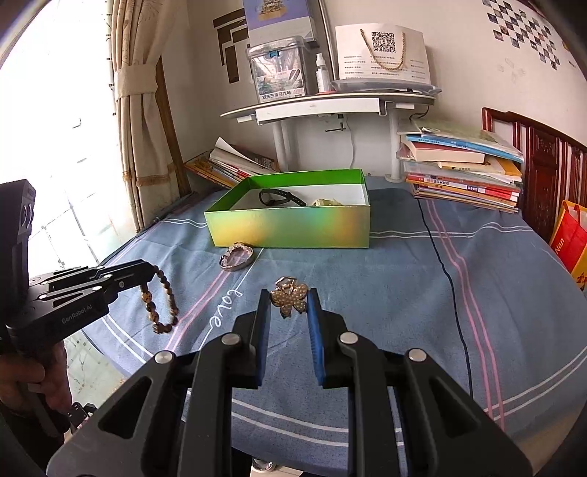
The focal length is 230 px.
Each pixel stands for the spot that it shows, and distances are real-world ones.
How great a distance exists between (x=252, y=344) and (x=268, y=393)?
142mm

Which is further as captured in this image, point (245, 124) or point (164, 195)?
point (245, 124)

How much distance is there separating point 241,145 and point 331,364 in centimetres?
81.3

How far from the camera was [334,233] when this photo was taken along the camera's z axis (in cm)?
33.7

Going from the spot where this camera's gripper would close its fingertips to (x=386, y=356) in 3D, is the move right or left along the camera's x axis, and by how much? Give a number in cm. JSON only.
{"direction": "right", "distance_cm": 3.3}

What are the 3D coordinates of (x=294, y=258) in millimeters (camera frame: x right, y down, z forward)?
(6, 31, 347)

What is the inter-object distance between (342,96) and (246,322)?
1.345ft

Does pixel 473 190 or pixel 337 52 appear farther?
pixel 337 52

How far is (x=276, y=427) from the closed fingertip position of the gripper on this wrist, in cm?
12.4

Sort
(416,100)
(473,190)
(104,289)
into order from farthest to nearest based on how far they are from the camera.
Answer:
(473,190) > (416,100) > (104,289)

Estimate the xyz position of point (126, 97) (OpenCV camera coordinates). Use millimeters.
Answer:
(-425, -366, 379)

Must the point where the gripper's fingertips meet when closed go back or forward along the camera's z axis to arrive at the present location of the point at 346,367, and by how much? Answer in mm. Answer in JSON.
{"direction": "back", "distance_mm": 65}

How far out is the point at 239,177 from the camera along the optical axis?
654mm

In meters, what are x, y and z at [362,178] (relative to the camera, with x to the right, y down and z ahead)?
(0.145, -0.122, 0.431)

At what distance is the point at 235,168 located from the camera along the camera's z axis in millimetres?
640

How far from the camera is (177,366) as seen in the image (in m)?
0.061

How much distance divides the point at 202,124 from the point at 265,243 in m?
0.628

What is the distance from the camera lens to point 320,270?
315 mm

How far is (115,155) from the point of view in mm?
461

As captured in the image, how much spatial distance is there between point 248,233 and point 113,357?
29.6 centimetres

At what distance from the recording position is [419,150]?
0.376 meters

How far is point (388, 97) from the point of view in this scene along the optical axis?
0.325m

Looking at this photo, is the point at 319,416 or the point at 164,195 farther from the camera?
the point at 164,195

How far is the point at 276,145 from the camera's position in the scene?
2.158ft

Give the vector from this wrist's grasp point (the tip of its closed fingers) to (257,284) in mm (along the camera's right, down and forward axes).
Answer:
(-47, 28, 180)

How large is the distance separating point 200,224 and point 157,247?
4.68 inches

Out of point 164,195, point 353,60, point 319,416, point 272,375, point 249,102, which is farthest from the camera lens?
point 249,102
